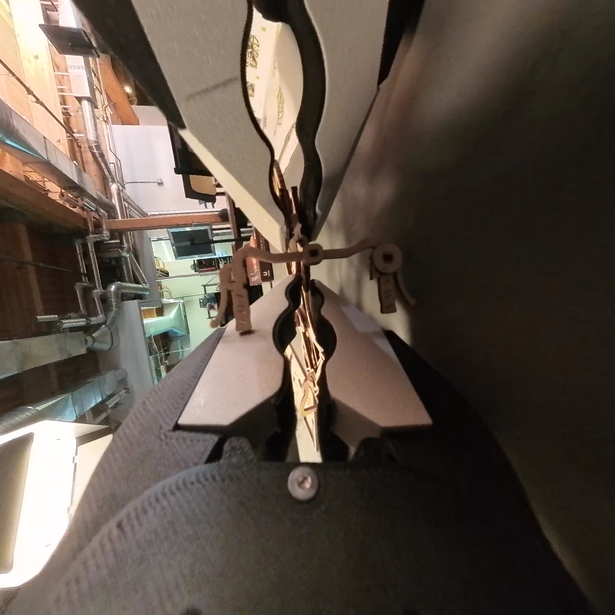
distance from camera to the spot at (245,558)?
Approximately 0.041 m
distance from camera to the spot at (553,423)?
Approximately 0.060 m
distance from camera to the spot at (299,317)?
Approximately 0.155 m
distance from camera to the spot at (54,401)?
Approximately 2.748 m
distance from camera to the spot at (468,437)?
Approximately 0.062 m
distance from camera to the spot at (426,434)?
Approximately 0.063 m
